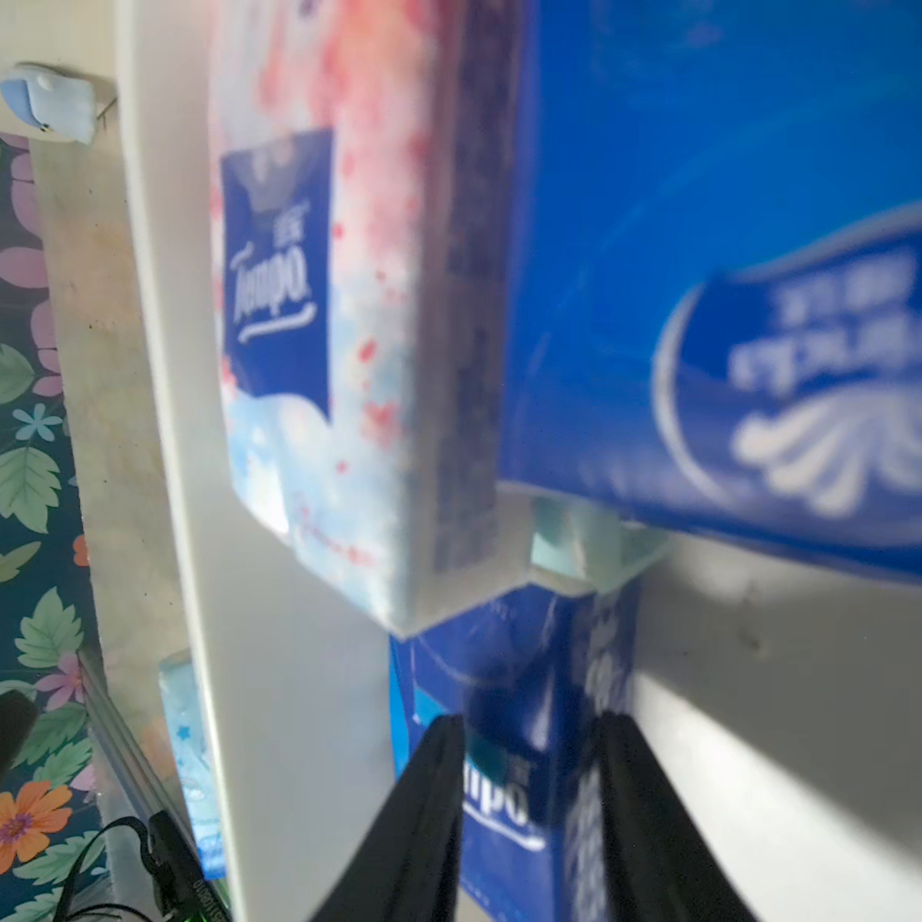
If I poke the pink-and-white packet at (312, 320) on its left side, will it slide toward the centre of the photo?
Yes.
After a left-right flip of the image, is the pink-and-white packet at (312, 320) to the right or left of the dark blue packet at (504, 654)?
Right.
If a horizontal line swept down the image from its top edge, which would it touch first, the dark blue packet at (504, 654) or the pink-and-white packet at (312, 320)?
The pink-and-white packet.
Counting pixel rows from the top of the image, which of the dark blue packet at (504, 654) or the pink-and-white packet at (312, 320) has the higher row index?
The dark blue packet.
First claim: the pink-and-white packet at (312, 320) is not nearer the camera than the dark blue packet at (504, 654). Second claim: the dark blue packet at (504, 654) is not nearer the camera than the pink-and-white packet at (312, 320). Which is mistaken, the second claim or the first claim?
The first claim.
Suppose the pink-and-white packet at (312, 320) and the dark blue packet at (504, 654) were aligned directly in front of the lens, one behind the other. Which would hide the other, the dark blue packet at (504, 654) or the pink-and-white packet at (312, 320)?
The pink-and-white packet.
